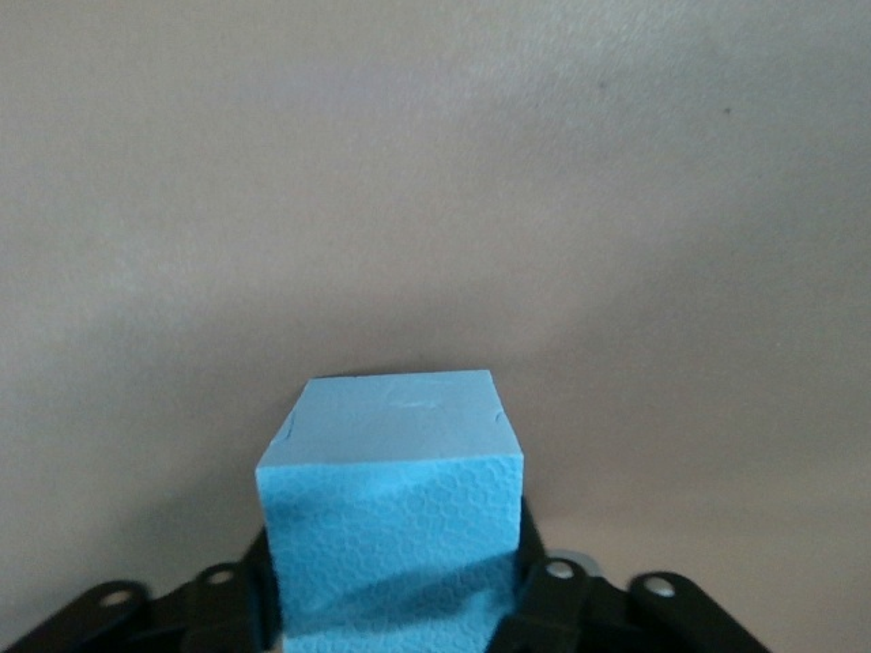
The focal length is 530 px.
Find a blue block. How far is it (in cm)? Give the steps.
Pixel: (391, 475)
Endpoints: (264, 512), (519, 512)
Span in pixels = 519 - 264 = 255 px
Real span ≈ 5.7 cm
Depth = focal length * real span / span in pixels = 530 * 5.7 / 255 = 11.8 cm
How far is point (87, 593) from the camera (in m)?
0.104
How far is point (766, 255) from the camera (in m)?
0.167
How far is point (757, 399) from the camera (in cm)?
17.9
